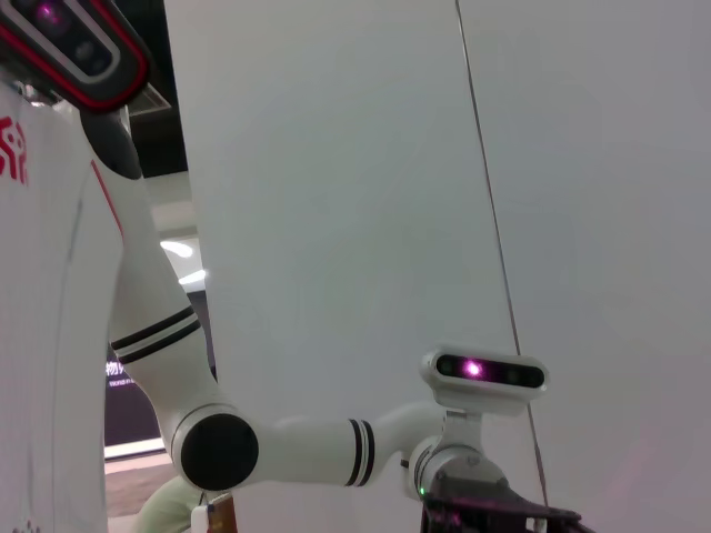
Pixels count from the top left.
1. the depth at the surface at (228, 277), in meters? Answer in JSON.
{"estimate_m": 0.84}
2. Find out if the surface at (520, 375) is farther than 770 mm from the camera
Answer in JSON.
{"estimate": false}
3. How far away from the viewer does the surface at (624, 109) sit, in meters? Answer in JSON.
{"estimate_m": 0.77}
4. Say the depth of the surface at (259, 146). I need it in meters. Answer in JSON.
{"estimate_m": 0.85}
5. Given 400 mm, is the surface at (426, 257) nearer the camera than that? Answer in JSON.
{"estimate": false}
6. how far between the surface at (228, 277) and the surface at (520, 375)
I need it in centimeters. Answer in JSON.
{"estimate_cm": 45}
